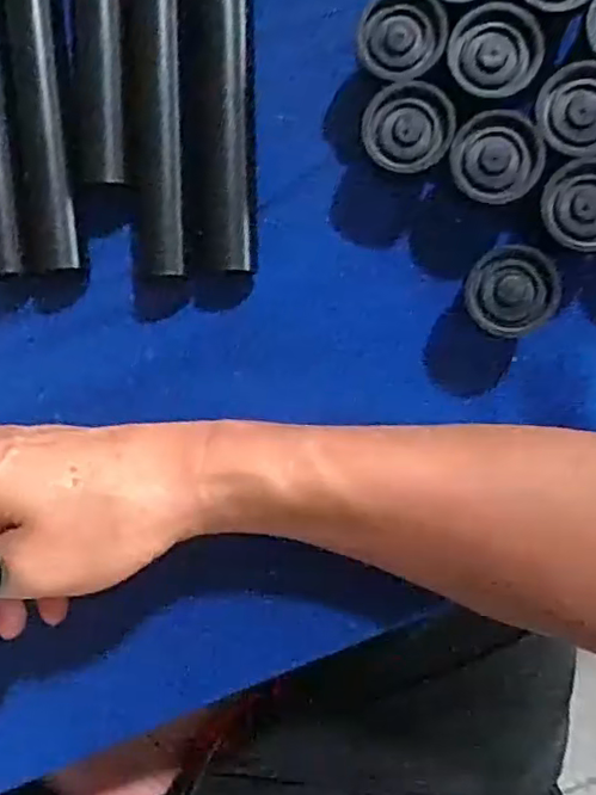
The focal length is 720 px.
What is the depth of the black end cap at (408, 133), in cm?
29.5
